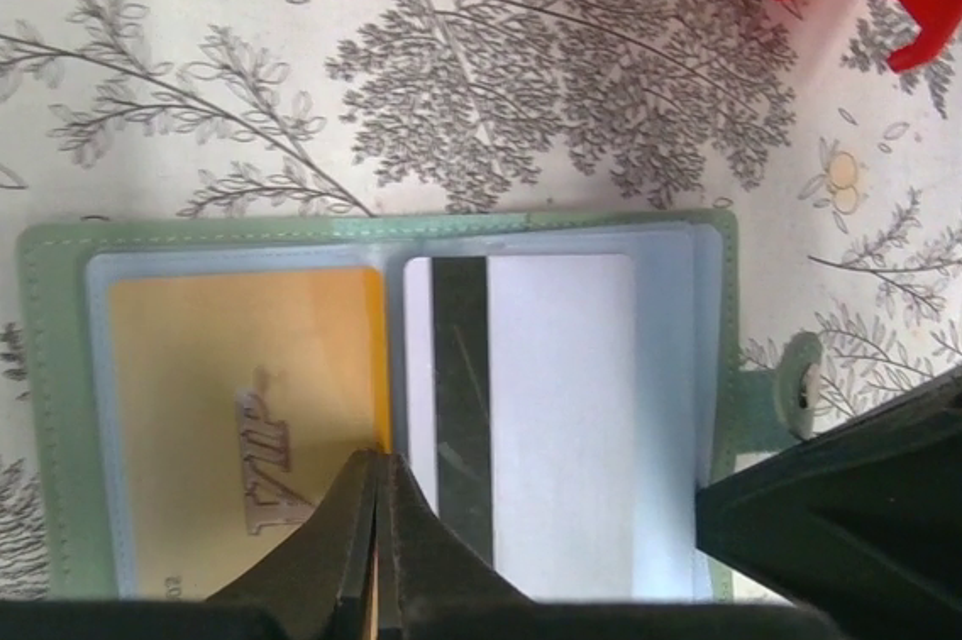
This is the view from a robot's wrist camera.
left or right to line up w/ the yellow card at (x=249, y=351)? left
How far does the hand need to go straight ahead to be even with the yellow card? approx. 16 mm
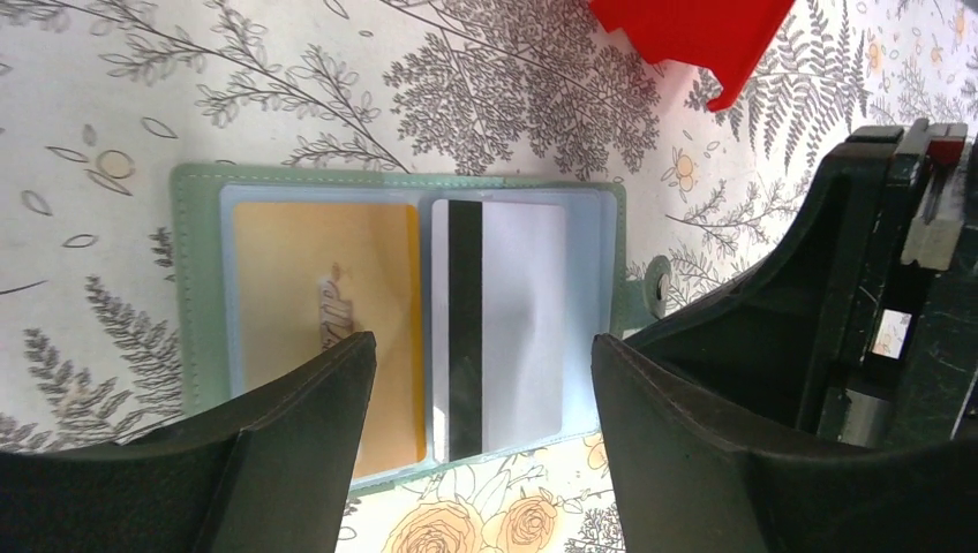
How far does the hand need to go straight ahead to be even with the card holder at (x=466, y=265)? approx. 29 mm
